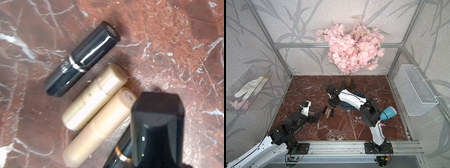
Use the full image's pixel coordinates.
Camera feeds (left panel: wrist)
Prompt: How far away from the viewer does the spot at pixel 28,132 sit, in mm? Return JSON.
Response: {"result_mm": 233}

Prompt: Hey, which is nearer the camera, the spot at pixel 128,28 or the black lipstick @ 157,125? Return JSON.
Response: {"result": "black lipstick @ 157,125"}

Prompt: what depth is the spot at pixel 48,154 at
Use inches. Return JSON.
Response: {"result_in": 9.1}

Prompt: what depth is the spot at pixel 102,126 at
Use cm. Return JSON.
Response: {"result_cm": 17.8}

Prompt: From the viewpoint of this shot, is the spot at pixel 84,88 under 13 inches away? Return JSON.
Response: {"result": true}

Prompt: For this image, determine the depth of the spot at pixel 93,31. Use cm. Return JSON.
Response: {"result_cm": 16.2}

